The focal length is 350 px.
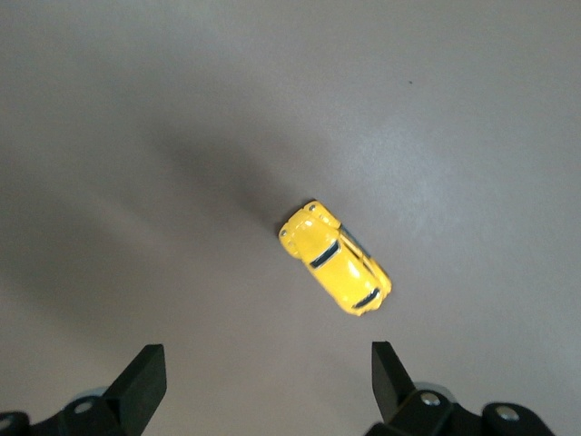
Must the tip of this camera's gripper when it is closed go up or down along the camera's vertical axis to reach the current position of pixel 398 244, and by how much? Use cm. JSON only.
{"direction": "up", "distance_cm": 3.8}

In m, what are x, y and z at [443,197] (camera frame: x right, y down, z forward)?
(0.124, -0.018, 0.289)

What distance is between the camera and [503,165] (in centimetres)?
28.1

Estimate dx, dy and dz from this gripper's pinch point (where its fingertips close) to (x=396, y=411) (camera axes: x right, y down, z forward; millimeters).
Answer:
(44, 1, -53)

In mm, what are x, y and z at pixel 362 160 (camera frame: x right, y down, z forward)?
(57, -48, 288)

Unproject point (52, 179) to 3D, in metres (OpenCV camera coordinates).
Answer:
(-0.214, -0.036, 0.310)

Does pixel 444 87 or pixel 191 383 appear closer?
pixel 444 87

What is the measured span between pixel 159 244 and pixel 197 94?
0.441ft

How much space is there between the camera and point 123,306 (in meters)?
0.330

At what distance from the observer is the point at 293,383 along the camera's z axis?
0.333 m

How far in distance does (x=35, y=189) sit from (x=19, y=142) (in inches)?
1.66

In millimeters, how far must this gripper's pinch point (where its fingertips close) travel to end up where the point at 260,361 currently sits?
184

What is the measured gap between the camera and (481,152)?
0.918 feet

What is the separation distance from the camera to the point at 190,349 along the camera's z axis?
1.093 feet

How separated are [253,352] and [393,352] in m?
0.221

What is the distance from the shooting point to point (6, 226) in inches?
12.63

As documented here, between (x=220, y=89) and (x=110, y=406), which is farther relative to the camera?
(x=220, y=89)

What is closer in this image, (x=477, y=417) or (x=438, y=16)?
(x=477, y=417)

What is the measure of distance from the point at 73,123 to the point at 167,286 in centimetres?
16.3

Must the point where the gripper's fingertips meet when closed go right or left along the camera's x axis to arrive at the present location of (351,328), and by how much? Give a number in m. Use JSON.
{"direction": "right", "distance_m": 0.064}

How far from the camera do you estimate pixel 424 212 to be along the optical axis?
0.293m

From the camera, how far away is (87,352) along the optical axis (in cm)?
34.3

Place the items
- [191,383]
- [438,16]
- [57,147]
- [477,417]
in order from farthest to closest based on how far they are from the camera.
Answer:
[191,383] > [57,147] > [438,16] > [477,417]

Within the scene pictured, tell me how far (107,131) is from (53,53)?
0.075 meters

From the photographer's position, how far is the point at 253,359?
0.331m

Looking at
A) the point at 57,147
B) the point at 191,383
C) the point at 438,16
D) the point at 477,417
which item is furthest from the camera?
the point at 191,383

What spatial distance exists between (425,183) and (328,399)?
0.220m
